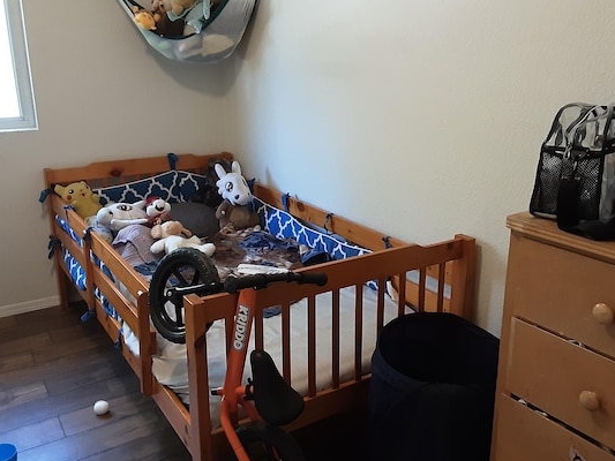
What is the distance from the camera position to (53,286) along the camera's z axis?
3.21 m

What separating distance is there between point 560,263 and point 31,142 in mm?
2647

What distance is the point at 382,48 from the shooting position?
2145mm

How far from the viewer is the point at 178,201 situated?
3256 mm

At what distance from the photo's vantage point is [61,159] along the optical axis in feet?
10.1

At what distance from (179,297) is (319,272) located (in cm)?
37

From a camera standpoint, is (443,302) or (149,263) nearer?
(443,302)

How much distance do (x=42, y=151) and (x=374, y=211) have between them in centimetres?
177

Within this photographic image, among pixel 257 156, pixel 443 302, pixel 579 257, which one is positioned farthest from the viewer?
pixel 257 156

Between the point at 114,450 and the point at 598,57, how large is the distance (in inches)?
74.5

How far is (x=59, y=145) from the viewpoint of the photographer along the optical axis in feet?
9.99

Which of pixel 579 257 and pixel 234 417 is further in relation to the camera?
pixel 234 417

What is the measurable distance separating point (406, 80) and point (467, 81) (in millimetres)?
283

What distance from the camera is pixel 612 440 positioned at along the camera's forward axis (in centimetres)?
115

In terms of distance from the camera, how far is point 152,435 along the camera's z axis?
83.3 inches

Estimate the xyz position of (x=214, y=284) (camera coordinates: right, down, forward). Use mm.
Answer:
(-239, 137, 1526)

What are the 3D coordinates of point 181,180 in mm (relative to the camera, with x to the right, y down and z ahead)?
(-693, -276, 3287)

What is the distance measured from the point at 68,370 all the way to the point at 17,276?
816 mm

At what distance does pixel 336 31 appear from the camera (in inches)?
93.5

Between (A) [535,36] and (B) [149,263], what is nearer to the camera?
(A) [535,36]

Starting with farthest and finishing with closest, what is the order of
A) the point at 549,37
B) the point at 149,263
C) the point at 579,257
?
the point at 149,263 → the point at 549,37 → the point at 579,257

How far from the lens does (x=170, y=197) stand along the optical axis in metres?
3.25

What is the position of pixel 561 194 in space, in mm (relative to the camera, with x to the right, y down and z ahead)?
(505, -72, 1198)
